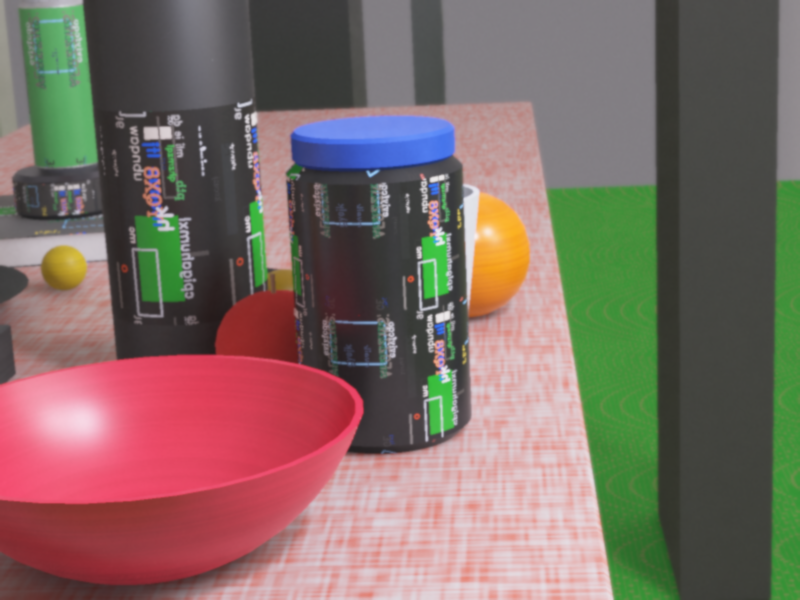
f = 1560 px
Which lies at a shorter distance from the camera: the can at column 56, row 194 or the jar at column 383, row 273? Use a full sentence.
Of the can at column 56, row 194 and the jar at column 383, row 273, the one in front from the camera's view is the jar.
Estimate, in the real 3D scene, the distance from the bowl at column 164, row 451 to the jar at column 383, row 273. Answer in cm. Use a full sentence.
The Euclidean distance from the bowl at column 164, row 451 to the jar at column 383, row 273 measures 12.9 cm.
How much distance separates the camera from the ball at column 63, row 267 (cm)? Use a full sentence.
The range from the camera to the ball at column 63, row 267 is 108.3 cm.
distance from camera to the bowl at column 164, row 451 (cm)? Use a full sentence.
Relative to the camera, the bowl at column 164, row 451 sits at a depth of 71.3 cm.
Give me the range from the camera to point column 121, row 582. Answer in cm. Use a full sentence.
The camera sees point column 121, row 582 at a depth of 60.1 cm.
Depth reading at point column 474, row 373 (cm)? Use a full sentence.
In camera coordinates, point column 474, row 373 has a depth of 86.5 cm.
